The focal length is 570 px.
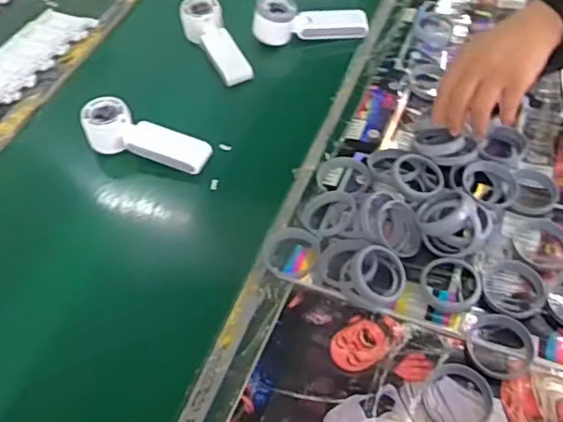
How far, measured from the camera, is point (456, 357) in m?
0.531

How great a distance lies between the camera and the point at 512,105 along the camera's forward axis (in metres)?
0.580

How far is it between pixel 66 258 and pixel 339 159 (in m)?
0.348

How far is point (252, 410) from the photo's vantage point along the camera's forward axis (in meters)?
0.514

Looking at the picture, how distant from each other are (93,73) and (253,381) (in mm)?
542

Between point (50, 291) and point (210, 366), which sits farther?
point (50, 291)

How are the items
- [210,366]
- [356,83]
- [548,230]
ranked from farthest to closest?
[356,83]
[548,230]
[210,366]

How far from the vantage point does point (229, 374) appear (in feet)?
1.780

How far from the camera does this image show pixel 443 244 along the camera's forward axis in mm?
591

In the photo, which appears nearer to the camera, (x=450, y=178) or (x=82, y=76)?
(x=450, y=178)

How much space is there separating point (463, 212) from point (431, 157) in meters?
0.094

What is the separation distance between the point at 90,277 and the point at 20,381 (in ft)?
0.472

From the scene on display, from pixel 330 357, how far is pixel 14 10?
803 mm

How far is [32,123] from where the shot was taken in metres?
0.786

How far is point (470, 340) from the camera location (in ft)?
1.763

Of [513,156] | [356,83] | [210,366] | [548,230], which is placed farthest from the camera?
[356,83]

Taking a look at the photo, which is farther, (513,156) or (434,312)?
(513,156)

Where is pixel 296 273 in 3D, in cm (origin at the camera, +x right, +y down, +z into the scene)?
(1.5, 6.5, 59.3)

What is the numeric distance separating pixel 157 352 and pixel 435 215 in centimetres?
40.4

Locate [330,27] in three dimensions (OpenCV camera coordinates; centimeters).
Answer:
(7.2, -26.9, 84.1)

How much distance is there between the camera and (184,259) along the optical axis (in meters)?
0.780

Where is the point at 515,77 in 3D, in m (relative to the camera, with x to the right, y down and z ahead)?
(0.232, -0.132, 0.570)

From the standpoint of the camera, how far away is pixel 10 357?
610 millimetres
